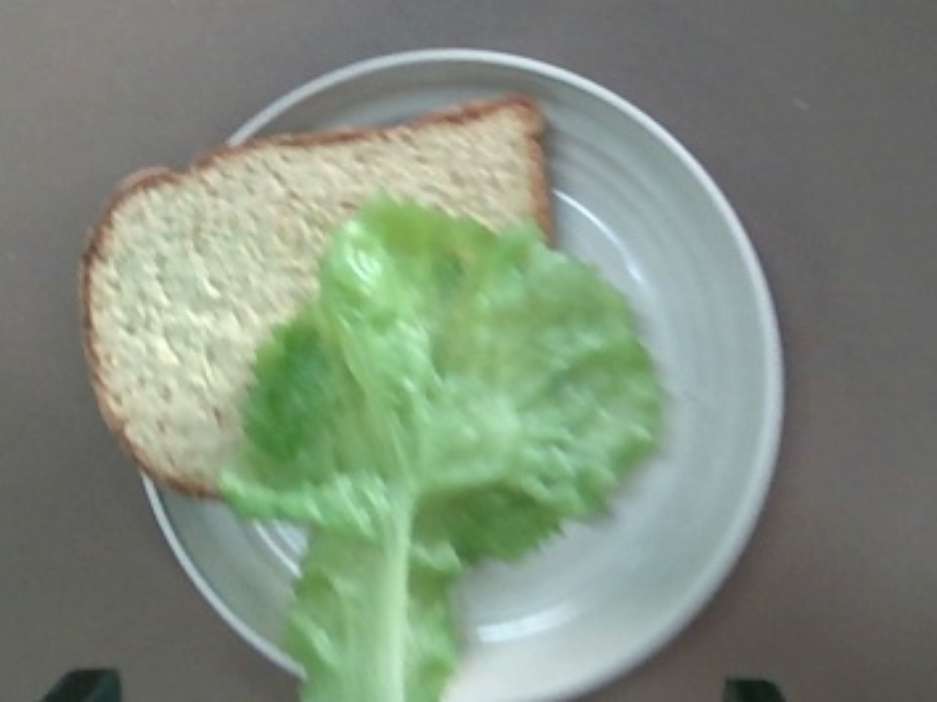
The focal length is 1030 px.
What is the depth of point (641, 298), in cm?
31.7
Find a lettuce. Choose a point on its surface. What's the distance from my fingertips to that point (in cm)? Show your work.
Where the fingertips would meet: at (431, 701), depth ≈ 16.4 cm
Lettuce: at (459, 401), depth ≈ 29.1 cm
Ahead = object depth - fingertip depth = 29.1 - 16.4 = 12.7 cm
Right of the fingertips ≈ 0.0 cm
Down from the fingertips ≈ -3.9 cm
Distance = √(ahead² + right² + down²) = √(12.7² + 0.0² + (-3.9)²) = 13.3 cm
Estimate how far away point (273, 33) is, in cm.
34.5
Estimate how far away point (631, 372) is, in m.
0.305
